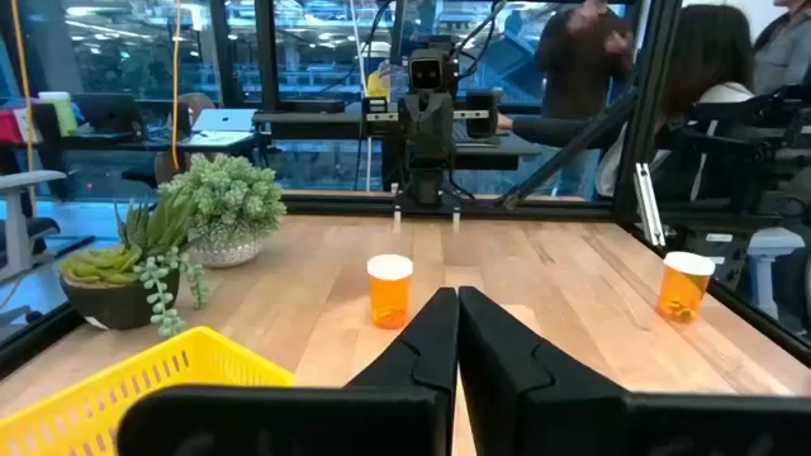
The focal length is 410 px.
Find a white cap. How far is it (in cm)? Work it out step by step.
Pixel: (387, 266)
Edge pixels: (368, 267), (412, 267)
Apparent size = 412 - 368 = 44 px
Physical size ~ 4.4 cm
Distance = focal length * physical size / apparent size = 410 * 4.4 / 44 = 41.0 cm
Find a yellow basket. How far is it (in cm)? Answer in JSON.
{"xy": [66, 426], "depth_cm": 24.7}
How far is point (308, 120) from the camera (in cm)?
109.1
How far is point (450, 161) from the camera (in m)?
0.718
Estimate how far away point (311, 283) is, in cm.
51.3
